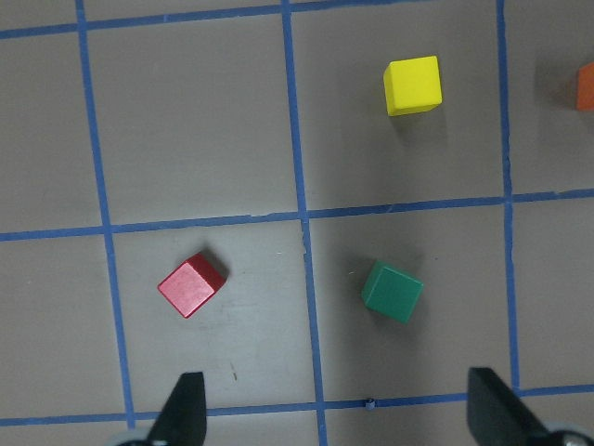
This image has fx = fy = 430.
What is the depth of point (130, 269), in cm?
52.6
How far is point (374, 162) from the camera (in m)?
0.506
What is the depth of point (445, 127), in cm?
50.1
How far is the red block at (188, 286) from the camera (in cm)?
48.5
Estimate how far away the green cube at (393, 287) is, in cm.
46.7
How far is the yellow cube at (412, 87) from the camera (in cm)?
43.8
